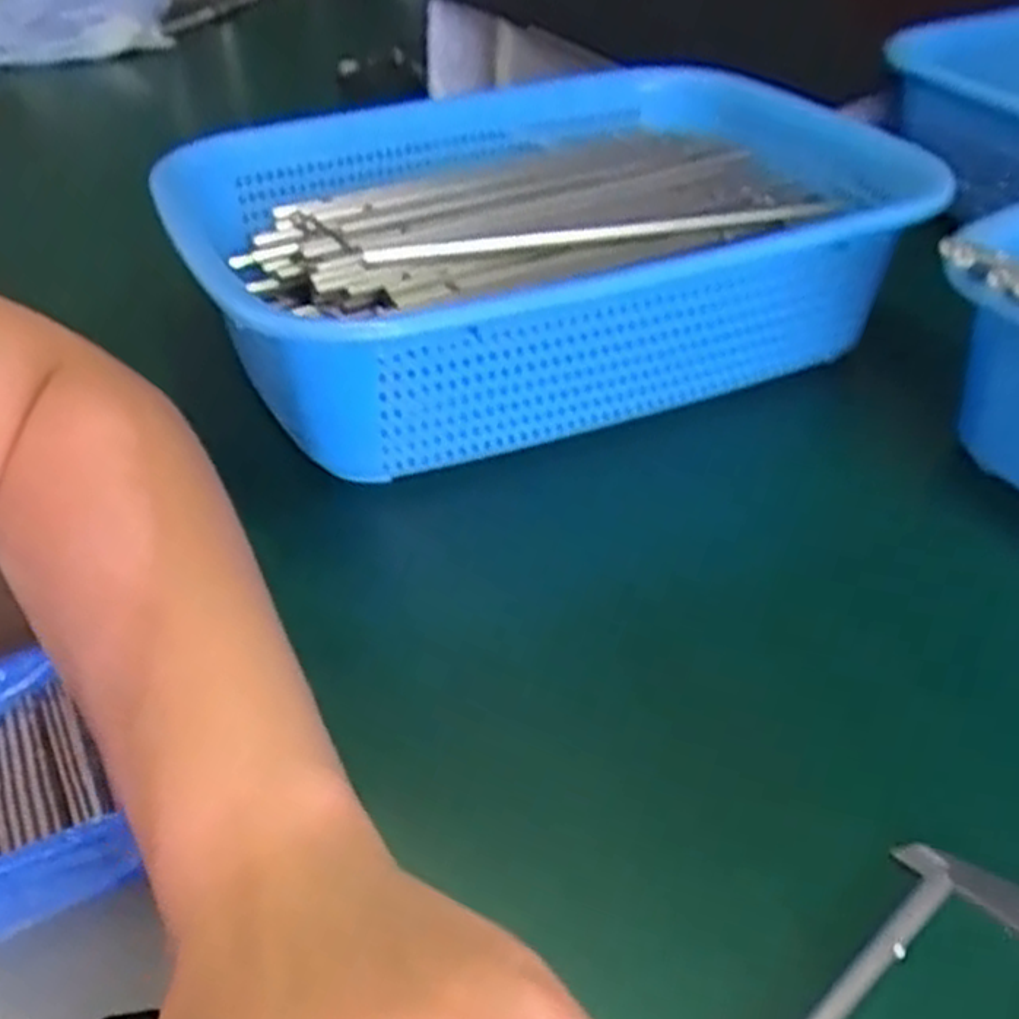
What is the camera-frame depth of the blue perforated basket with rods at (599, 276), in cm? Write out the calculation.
Edge pixels: (223, 322), (955, 190)
True size across the line of sight ≈ 30.9 cm
Apparent size = √((955 − 223)² + (322 − 190)²) = 744 px
Focal length ≈ 1040 px
Distance = focal length × true size ÷ apparent size = 1040 × 30.9 ÷ 744 = 43.2 cm
